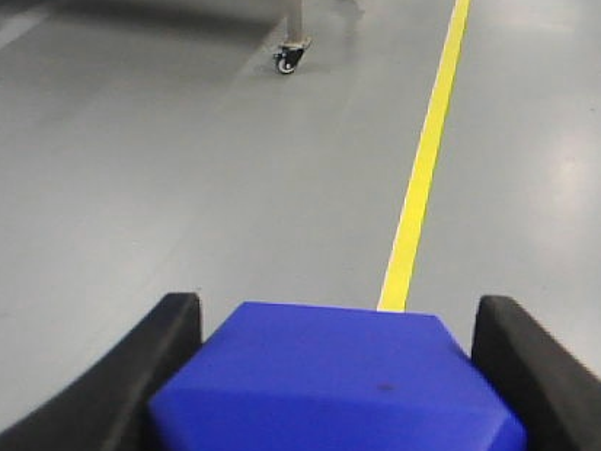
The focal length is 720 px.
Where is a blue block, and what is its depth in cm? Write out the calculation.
Location: (315, 424)
Endpoints: (154, 422), (518, 422)
Span in the image = 518 - 154 = 364 px
Actual span ~ 4.4 cm
Distance = focal length * actual span / span in the image = 720 * 4.4 / 364 = 8.7 cm
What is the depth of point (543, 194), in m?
1.812
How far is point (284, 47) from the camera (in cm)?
226.3
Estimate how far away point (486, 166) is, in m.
1.901
